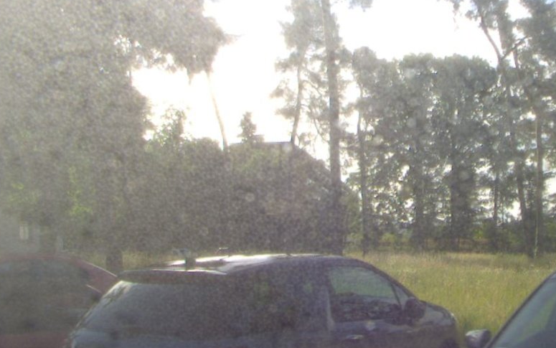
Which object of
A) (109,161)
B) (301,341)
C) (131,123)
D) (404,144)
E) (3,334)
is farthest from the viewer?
(404,144)

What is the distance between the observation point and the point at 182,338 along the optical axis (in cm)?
403

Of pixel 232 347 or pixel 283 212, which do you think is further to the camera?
pixel 283 212

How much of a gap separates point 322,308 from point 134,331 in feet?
4.17

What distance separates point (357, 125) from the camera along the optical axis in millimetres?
55598

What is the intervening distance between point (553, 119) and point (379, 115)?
1395 centimetres

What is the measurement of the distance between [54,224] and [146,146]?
47.6ft

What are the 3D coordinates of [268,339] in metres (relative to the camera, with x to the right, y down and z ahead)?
(-0.05, 0.96, 4.21)

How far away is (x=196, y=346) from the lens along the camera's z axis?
4.01 meters

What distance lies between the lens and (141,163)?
60.1 ft

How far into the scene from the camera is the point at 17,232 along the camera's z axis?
70.8 meters

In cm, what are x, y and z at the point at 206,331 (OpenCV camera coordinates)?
(-42, 89, 410)

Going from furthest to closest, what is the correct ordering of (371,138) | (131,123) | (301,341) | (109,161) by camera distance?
(371,138), (109,161), (131,123), (301,341)

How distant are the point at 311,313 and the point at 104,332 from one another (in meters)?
1.29

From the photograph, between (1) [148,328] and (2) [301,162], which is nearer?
(1) [148,328]

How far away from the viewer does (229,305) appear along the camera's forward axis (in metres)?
4.22

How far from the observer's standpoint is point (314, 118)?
60522 mm

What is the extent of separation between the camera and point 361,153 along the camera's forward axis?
54.6 metres

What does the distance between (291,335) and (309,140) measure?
57.1 m

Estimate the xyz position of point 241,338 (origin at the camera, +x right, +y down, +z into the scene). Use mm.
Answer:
(-213, 929, 4107)

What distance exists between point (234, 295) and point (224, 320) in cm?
23

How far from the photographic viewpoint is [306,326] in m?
4.48

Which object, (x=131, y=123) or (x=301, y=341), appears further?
(x=131, y=123)
